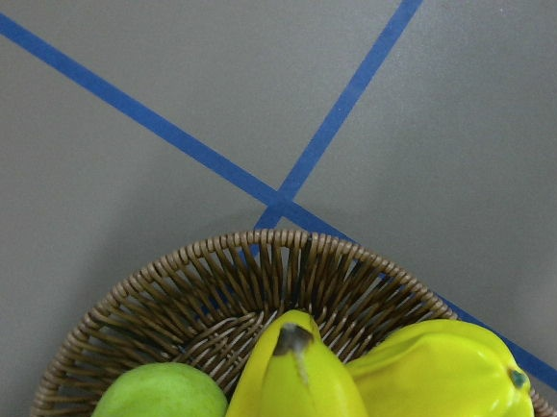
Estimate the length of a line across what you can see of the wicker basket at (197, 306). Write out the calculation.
Physical size ≈ 16.5 cm
Opposite edges: (40, 383), (385, 260)
Size in pixels = √((385 − 40)² + (383 − 260)²) = 366 px
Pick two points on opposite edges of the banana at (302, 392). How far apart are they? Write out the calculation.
Physical size ≈ 3.2 cm
Opposite edges: (262, 392), (358, 392)
Size in pixels = 358 − 262 = 96 px
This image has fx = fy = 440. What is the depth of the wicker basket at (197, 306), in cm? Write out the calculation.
Depth = focal length × physical size ÷ size in pixels = 440 × 16.5 ÷ 366 = 19.8 cm
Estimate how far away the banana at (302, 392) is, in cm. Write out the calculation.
Depth = focal length × physical size ÷ size in pixels = 440 × 3.2 ÷ 96 = 14.7 cm
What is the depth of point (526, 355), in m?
0.249
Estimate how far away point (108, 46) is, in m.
0.248
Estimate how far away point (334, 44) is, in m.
0.253
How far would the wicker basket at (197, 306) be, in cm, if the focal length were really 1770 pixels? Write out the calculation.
Depth = focal length × physical size ÷ size in pixels = 1770 × 16.5 ÷ 366 = 79.8 cm
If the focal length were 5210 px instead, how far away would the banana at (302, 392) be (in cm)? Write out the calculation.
Depth = focal length × physical size ÷ size in pixels = 5210 × 3.2 ÷ 96 = 173.7 cm
